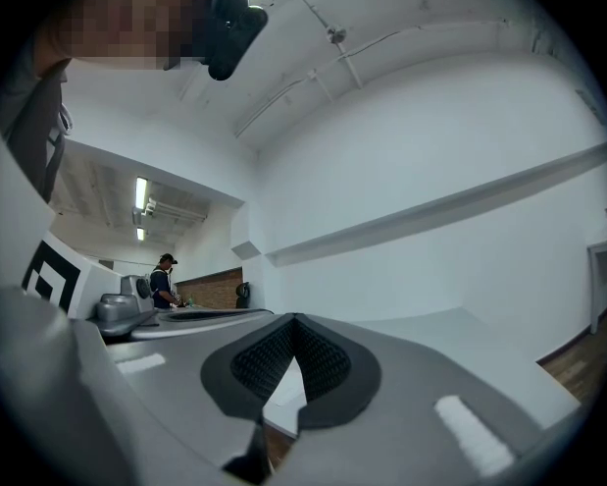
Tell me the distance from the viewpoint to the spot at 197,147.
About 124.6 cm from the camera.
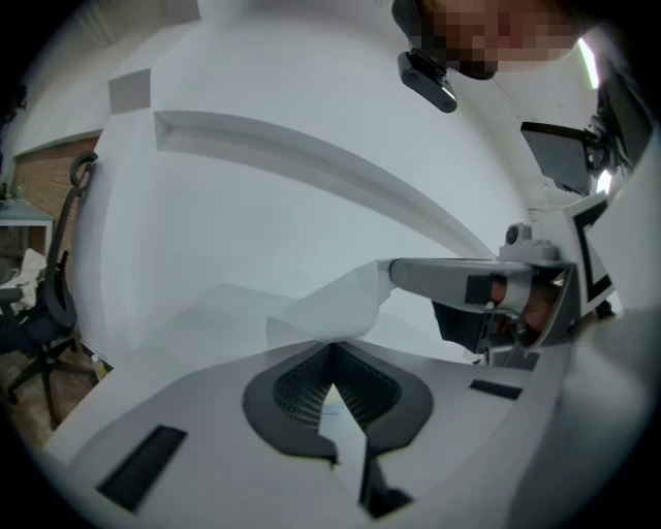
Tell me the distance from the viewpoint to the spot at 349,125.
About 59.7 cm from the camera.
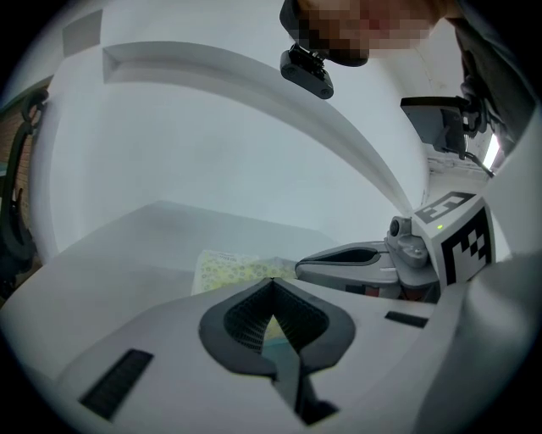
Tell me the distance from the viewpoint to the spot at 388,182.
About 122.8 cm from the camera.
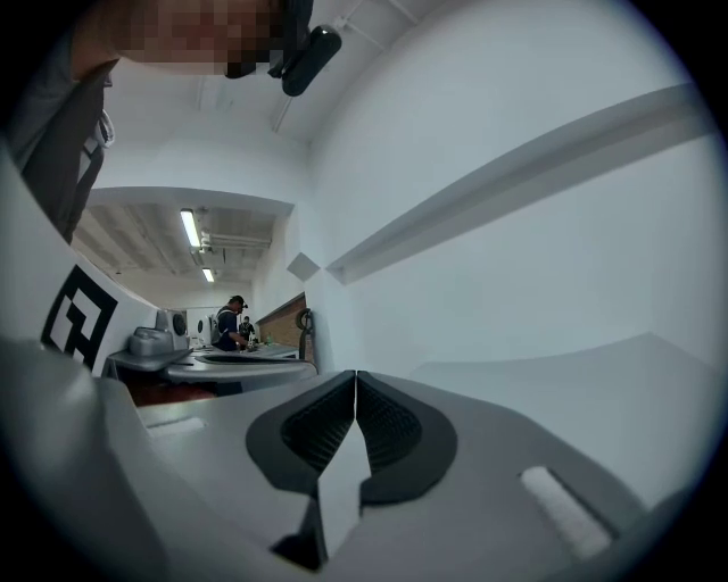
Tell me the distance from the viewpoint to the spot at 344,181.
About 111.5 cm from the camera.
